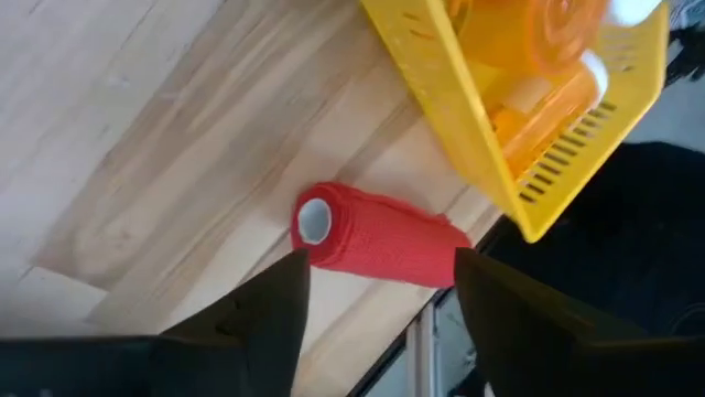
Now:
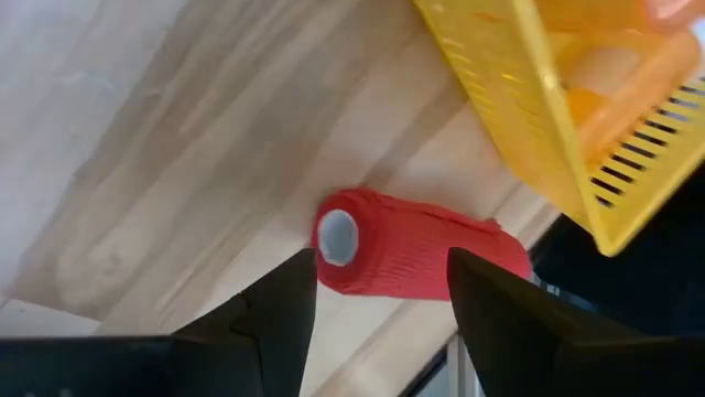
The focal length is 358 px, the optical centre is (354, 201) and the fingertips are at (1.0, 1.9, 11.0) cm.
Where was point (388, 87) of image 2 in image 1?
[357, 102]
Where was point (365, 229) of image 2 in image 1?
[337, 215]
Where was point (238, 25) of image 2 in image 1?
[240, 47]
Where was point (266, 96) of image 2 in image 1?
[258, 105]
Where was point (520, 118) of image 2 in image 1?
[463, 132]
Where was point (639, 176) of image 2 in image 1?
[556, 179]
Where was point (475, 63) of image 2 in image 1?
[426, 86]
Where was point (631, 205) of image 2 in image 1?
[551, 201]
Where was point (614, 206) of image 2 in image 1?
[537, 203]
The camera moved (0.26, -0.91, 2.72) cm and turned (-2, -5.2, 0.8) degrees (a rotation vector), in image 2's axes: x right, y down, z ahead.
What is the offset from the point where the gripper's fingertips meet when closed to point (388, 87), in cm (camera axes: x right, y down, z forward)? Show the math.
Match in image 1: (357, 102)
Lens distortion: small
Without the rotation = (357, 102) rotated by (2, 5.2, -0.8) degrees = (388, 88)
Parallax in y = 88 − 87 = 1 px, too small to triangulate
Estimated depth ≈ 12.7 cm
Right of the camera = (x − centre x) × depth ÷ focal length = (388 − 354) × 12.7 ÷ 358 = 1.2 cm
Down from the camera = (y − centre y) × depth ÷ focal length = (87 − 201) × 12.7 ÷ 358 = -4.0 cm
From the fingertips = (right, down, depth) − fingertips = (1.2, -4.0, 12.7) − (1.0, 1.9, 11.0) = (0.2, -5.9, 1.7) cm
Between the fingers? no
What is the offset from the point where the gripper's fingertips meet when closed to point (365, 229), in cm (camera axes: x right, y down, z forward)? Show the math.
Match in image 1: (337, 215)
Lens distortion: small
Without the rotation = (337, 215) rotated by (2, 5.2, -0.8) degrees = (370, 202)
Parallax in y = 202 − 229 = -27 px
Pixels from centre = 202 − 201 = 1 px
Depth = (focal length × move down − pixels from centre × move ahead) ÷ parallax = (358 × (-0.91) − 1 × 2.72) ÷ (-27) = (-325.78 − 2.72) ÷ (-27) = -328.5 ÷ (-27) = 12.2 cm
Right of the camera = (x − centre x) × depth ÷ focal length = (365 − 354) × 12.2 ÷ 358 = 0.4 cm
Down from the camera = (y − centre y) × depth ÷ focal length = (229 − 201) × 12.2 ÷ 358 = 1.0 cm
From the fingertips = (right, down, depth) − fingertips = (0.4, 1.0, 12.2) − (1.0, 1.9, 11.0) = (-0.6, -0.9, 1.2) cm
Between the fingers? maybe
